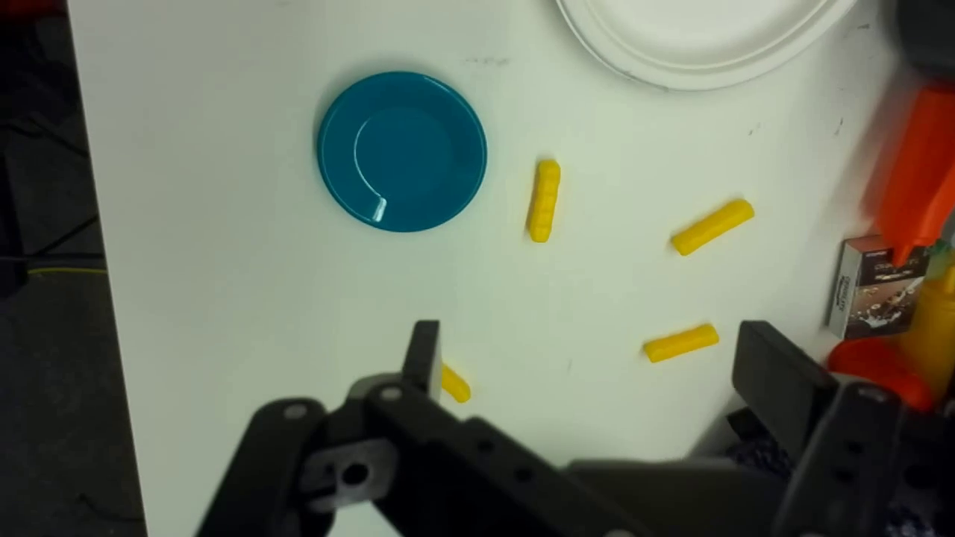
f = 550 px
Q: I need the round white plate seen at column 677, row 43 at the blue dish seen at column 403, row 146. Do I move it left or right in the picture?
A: Left.
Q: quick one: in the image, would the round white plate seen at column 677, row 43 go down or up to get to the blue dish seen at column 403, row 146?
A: Down.
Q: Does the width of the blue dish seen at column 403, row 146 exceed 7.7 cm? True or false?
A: True.
